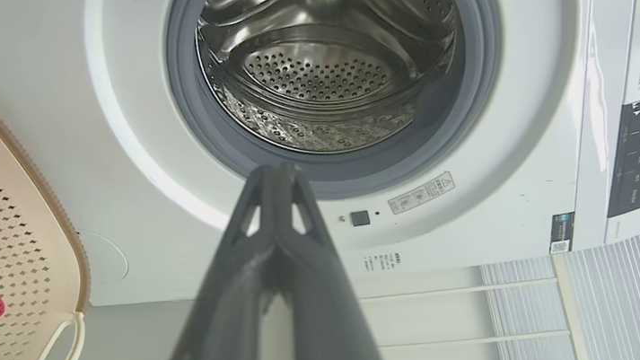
Camera-to-point at (70, 109) range? [m] Reply in plain English.
0.478 m, roughly.

Need to know the nearer one: the point at (135, 180) or the point at (21, 163). Reply in plain English.
The point at (21, 163).

What is the depth value of the point at (82, 283)? [m] Reply in plain English.
Roughly 0.525 m from the viewpoint.

